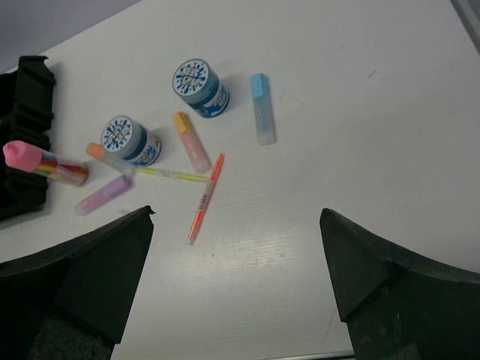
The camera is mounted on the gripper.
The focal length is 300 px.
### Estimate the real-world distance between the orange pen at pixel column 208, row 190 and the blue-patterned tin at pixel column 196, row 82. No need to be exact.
16cm

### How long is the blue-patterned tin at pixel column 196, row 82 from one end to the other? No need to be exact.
9cm

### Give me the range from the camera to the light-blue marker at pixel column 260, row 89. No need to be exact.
44cm

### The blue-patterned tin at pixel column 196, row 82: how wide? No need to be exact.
6cm

